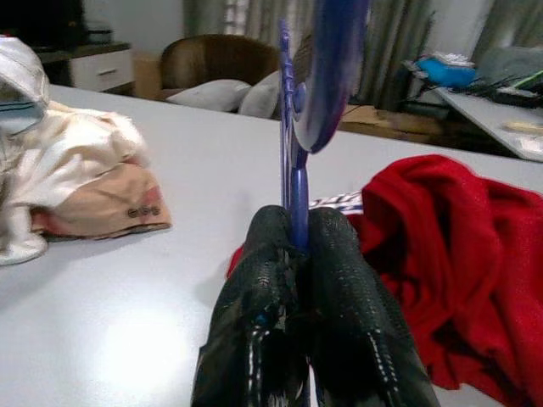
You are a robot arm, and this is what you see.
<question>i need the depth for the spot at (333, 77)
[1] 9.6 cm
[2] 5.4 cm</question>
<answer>2</answer>
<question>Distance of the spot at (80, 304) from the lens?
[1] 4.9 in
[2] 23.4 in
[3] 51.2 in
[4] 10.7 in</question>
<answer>4</answer>
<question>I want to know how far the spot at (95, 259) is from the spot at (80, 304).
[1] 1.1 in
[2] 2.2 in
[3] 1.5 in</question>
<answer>2</answer>
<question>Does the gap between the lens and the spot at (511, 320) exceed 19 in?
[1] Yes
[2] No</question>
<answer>2</answer>
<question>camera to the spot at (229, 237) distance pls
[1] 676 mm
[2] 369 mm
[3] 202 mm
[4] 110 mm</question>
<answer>2</answer>
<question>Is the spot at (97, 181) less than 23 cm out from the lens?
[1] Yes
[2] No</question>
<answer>2</answer>
